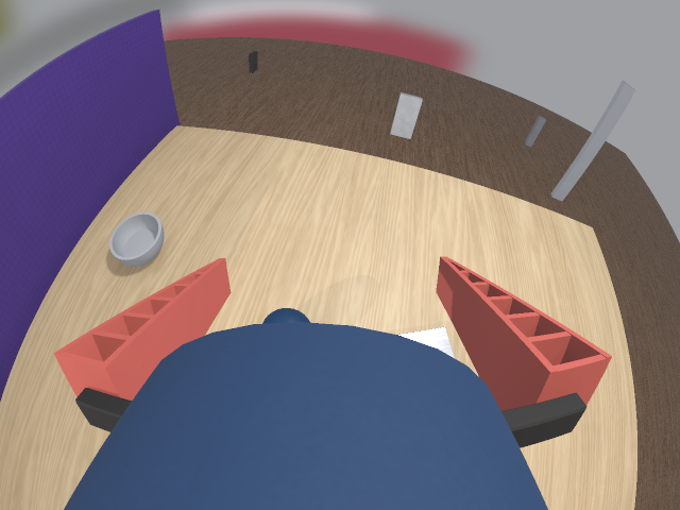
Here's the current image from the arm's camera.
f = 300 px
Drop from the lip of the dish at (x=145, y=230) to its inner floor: 0.026 metres
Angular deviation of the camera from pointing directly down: 36°
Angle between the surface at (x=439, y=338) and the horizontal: 0°
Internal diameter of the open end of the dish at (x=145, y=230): 0.075 metres
